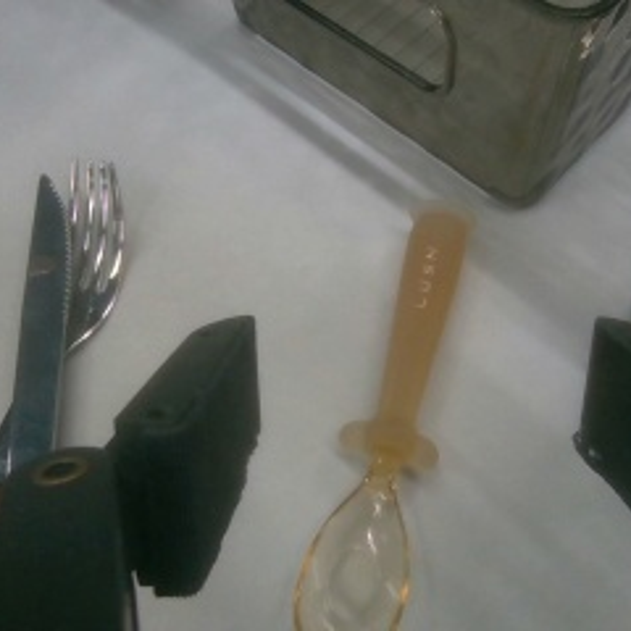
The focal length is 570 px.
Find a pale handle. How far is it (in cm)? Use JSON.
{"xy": [387, 437], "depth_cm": 15.6}
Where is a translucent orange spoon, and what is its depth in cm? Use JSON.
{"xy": [353, 582], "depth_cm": 15.1}
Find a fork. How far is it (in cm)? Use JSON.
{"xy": [98, 232], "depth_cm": 20.0}
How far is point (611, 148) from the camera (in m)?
0.202
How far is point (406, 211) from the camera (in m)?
0.196
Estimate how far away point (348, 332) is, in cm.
18.0
